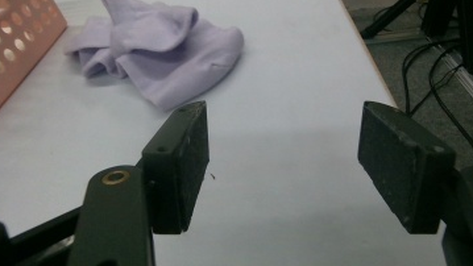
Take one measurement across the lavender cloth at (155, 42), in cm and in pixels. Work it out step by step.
Real size ≈ 6.4 cm
Edge pixels: (136, 86), (171, 7)
Size in pixels = √((171 - 136)² + (86 - 7)²) = 86 px
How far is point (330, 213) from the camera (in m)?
0.131
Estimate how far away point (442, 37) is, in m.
1.240
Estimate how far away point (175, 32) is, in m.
0.200
